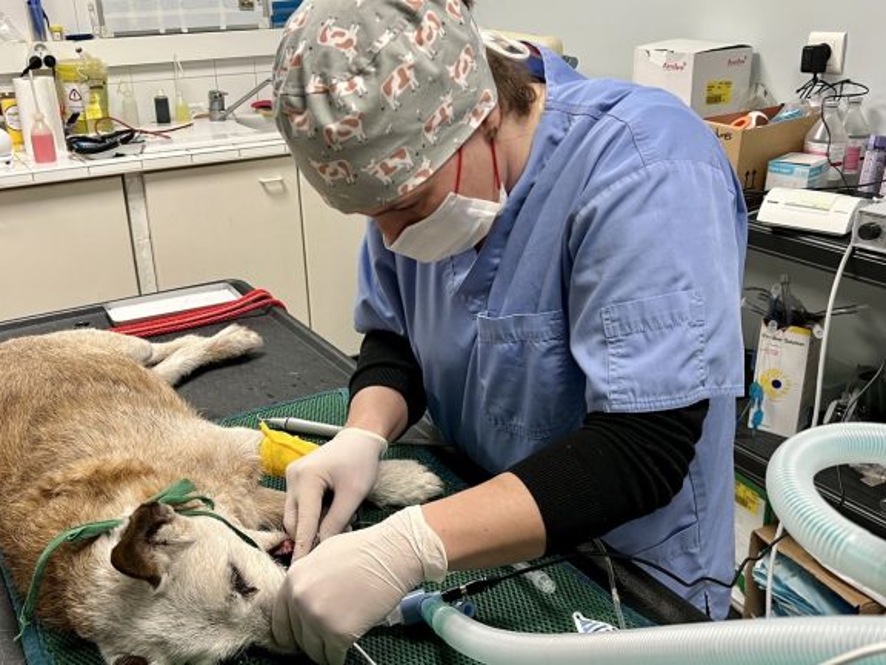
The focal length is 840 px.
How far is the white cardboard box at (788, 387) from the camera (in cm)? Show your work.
Endpoints: (789, 325), (777, 435)
True span ≈ 28.2 cm
Apparent span = √((789 - 777)² + (435 - 325)²) = 111 px
Distance from the camera = focal length × true span / apparent span = 840 × 28.2 / 111 = 213.4 cm
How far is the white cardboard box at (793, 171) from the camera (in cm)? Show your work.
Endpoints: (766, 172), (829, 169)
True span ≈ 16.3 cm
Apparent span = √((829 - 766)² + (172 - 169)²) = 63 px
Distance from the camera = focal length × true span / apparent span = 840 × 16.3 / 63 = 217.3 cm
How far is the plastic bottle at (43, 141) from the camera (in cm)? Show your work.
Endpoints: (38, 113), (46, 164)
True span ≈ 18.2 cm
Apparent span = √((46 - 38)² + (164 - 113)²) = 52 px
Distance from the camera = focal length × true span / apparent span = 840 × 18.2 / 52 = 294.0 cm
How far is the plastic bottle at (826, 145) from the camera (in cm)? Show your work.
Endpoints: (839, 102), (827, 179)
True span ≈ 20.5 cm
Apparent span = √((839 - 827)² + (179 - 102)²) = 78 px
Distance from the camera = focal length × true span / apparent span = 840 × 20.5 / 78 = 220.8 cm
